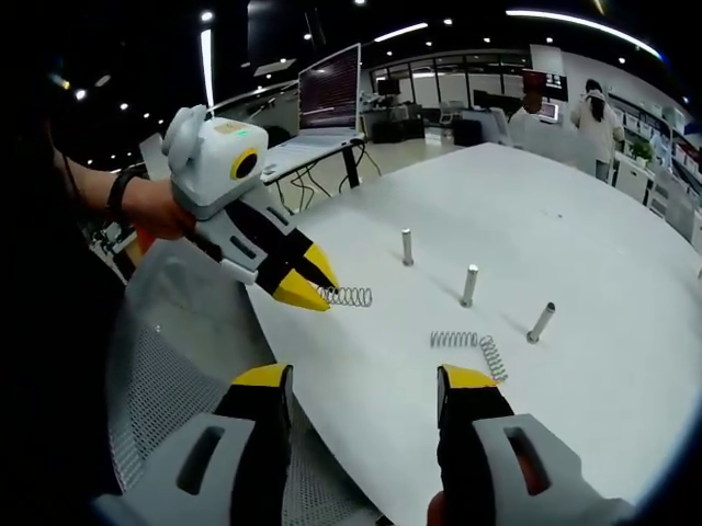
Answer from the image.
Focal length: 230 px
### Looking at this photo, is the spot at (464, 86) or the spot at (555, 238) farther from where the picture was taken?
That's the spot at (464, 86).

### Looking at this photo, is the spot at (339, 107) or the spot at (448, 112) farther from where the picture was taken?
That's the spot at (448, 112).

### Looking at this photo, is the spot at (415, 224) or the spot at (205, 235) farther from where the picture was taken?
That's the spot at (415, 224).

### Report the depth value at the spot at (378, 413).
Approximately 19.0 centimeters.

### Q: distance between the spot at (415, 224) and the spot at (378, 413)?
That's roughly 33.5 centimeters.

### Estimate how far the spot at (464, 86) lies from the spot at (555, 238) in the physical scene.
Looks like 596.5 centimeters.

